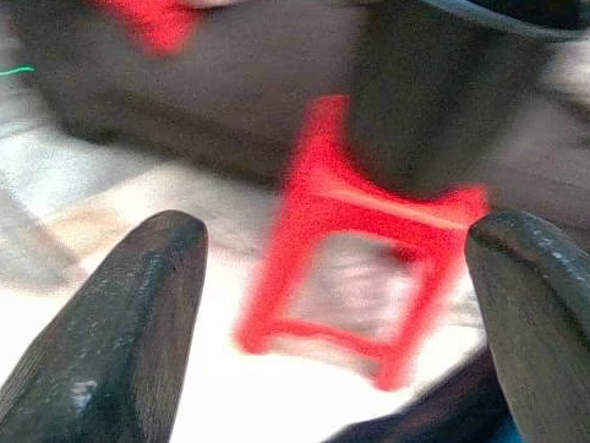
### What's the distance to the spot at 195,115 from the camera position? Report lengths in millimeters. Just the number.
962

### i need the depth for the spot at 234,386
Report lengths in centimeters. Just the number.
86.8

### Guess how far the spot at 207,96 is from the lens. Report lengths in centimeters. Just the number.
92.3

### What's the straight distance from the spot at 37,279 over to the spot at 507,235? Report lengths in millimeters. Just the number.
958

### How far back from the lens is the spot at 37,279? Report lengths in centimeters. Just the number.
89.7

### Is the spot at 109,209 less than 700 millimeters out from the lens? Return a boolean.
false

